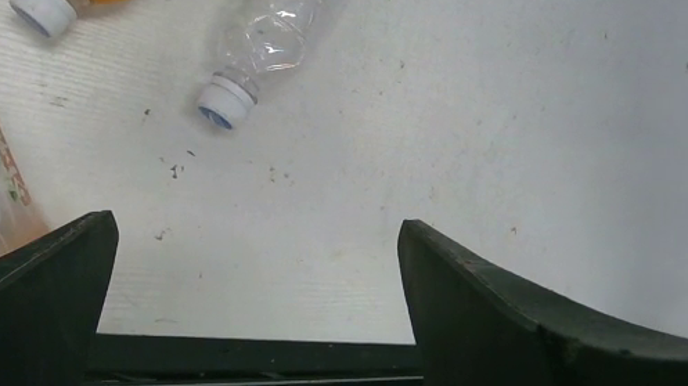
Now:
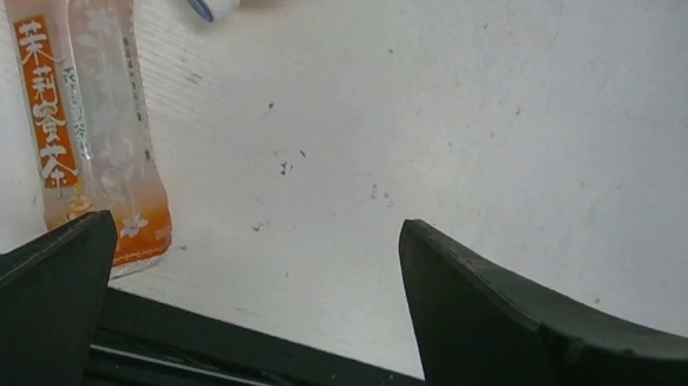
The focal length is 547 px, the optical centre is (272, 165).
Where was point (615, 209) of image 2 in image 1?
[515, 139]
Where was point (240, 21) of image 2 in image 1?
[93, 32]
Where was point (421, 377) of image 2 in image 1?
[360, 341]
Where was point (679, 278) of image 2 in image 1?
[586, 190]
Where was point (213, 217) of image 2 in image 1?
hidden
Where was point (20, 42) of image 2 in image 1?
out of view
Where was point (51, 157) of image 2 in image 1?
out of view
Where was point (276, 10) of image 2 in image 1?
[131, 14]
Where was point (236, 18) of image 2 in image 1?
[88, 30]
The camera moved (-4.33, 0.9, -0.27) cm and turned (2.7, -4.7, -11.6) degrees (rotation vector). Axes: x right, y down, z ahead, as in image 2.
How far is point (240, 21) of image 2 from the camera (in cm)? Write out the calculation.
In image 1: (93, 32)
Lens distortion: small
Without the rotation = (93, 32) rotated by (-2.7, 4.7, 11.6) degrees = (170, 34)
Parallax in x = 170 − 240 = -70 px
Pixels from centre = 170 − 272 = -102 px
Depth = (focal length × move right − pixels from centre × move ahead) ÷ parallax = (547 × (-4.33) − (-102) × (-0.27)) ÷ (-70) = (-2368.51 − 27.54) ÷ (-70) = -2396.05 ÷ (-70) = 34.2 cm
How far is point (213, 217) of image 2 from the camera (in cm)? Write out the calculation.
In image 1: hidden, so can't triangulate
Depth by eye ≈ 34.7 cm
